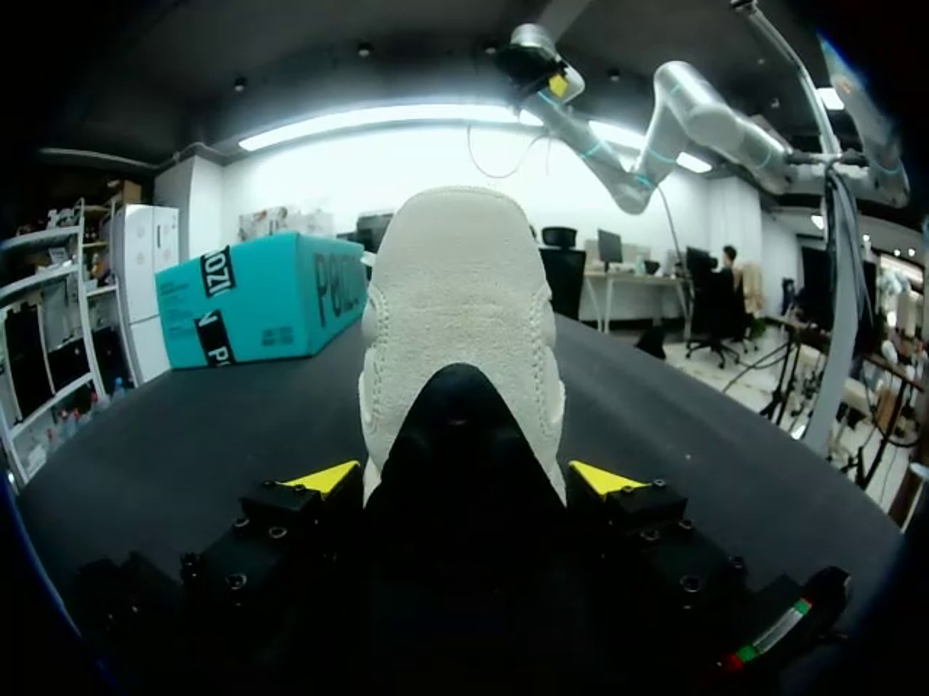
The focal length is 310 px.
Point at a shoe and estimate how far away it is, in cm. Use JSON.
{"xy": [459, 296], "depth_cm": 9.5}
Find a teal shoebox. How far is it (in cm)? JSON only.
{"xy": [269, 297], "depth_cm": 31.6}
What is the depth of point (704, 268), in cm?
260.5
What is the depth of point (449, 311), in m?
0.10
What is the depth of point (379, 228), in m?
2.55
